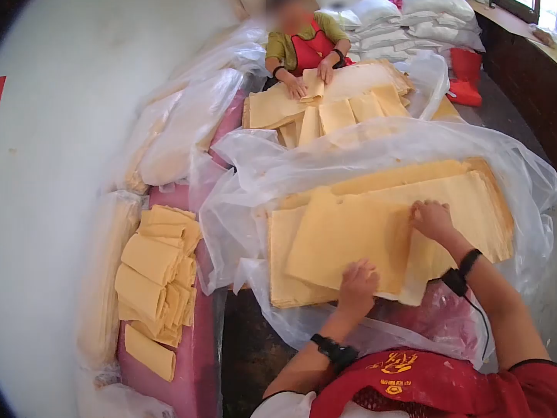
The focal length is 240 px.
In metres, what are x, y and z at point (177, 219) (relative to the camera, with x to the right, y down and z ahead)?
(-0.355, 0.034, 0.778)

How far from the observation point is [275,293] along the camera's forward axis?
1.993 feet

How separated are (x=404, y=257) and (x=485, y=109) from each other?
76.93 inches

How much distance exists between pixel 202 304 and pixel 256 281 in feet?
0.680

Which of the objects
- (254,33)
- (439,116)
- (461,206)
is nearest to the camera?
(461,206)

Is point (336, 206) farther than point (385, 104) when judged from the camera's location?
No

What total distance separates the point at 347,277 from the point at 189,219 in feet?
1.781

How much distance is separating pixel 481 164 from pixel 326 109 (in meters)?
0.610

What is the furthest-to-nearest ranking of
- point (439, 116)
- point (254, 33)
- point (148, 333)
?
point (254, 33), point (439, 116), point (148, 333)

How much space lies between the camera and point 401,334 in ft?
1.236

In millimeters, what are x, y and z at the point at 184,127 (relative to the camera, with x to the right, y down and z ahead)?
(-458, -384, 1015)

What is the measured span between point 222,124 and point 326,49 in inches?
28.01

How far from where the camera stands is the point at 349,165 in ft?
2.280

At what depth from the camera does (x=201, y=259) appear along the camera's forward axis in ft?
2.334

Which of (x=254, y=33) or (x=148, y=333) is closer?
(x=148, y=333)

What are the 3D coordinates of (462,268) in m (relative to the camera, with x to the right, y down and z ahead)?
(0.373, 0.121, 0.364)

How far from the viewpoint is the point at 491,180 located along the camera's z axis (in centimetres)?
49.8

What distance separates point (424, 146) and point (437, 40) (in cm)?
170.2

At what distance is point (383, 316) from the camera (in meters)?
0.511

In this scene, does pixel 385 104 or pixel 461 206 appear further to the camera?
pixel 385 104

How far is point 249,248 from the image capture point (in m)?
0.704

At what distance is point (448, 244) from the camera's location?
0.394 meters

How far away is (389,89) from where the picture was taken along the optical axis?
83.2cm
